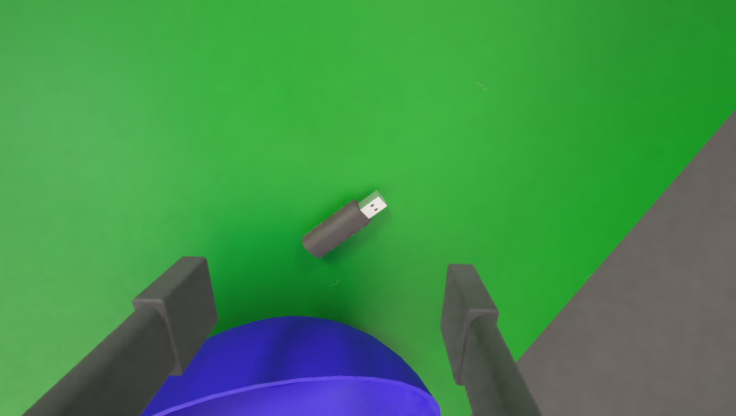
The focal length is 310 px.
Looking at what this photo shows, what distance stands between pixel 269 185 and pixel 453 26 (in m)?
0.104

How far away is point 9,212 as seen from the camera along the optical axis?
13.0 cm

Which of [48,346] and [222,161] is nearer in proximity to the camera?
[222,161]

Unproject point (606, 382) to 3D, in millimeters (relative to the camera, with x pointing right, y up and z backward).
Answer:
(397, -292, -523)

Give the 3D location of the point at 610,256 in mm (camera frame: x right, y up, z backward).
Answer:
(407, -82, -526)

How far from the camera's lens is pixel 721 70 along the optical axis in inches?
6.54

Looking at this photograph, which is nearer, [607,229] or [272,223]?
[272,223]

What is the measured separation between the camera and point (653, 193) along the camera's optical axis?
21.6 cm

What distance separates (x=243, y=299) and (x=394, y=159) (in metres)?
0.124

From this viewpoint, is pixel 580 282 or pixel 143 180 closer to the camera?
pixel 143 180

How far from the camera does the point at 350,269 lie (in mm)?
195

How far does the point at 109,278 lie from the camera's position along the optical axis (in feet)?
0.524

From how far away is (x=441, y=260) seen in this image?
20.9 cm

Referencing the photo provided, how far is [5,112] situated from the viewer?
109 millimetres

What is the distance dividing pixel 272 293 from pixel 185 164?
0.308ft

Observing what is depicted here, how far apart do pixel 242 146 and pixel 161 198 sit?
0.045 m

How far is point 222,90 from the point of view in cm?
12.0
